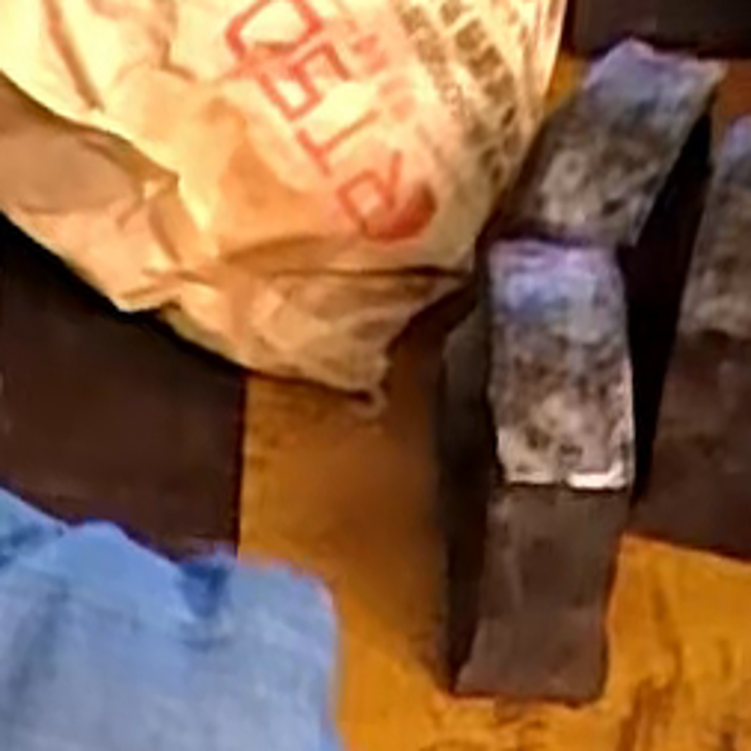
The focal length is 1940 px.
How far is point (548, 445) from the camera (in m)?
0.988
